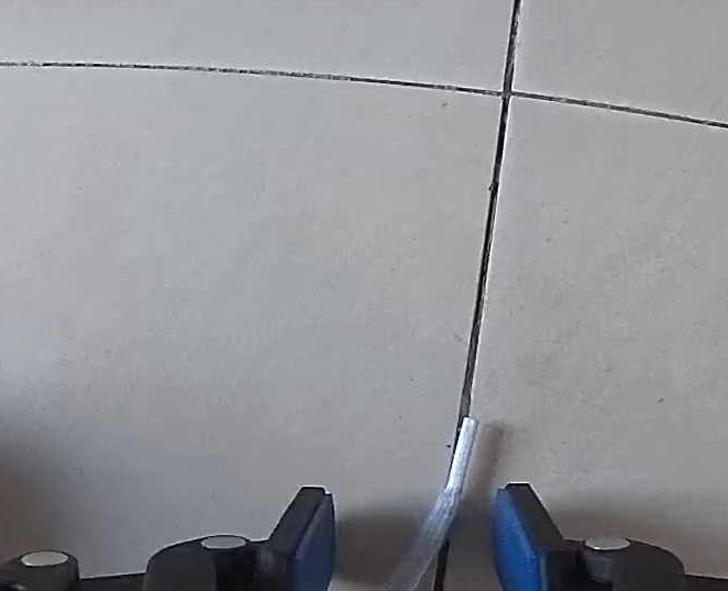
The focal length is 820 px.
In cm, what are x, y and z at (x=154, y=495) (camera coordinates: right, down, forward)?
(-4.2, 3.9, 15.6)

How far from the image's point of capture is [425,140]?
0.197 m

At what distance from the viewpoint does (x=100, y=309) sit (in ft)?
0.594

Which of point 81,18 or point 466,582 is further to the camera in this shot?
point 81,18

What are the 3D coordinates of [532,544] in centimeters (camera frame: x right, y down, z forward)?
(2.2, 3.3, 10.3)

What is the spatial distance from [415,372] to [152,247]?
0.070 m

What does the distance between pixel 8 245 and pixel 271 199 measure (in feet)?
0.226

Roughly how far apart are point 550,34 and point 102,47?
131 mm

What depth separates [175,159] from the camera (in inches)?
7.99

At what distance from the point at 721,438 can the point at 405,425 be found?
0.207ft

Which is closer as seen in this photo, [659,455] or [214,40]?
[659,455]

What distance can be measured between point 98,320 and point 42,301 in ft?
0.056

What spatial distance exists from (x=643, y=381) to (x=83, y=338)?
12.1cm

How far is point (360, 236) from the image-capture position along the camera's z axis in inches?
7.21

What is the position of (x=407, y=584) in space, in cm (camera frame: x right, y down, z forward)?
(0.7, 5.2, 14.3)

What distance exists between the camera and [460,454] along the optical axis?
0.154m

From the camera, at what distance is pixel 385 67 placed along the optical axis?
213 millimetres

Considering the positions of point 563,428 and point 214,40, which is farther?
point 214,40

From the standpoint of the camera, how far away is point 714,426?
152mm

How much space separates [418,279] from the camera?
6.91 inches

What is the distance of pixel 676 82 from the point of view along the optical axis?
203 millimetres
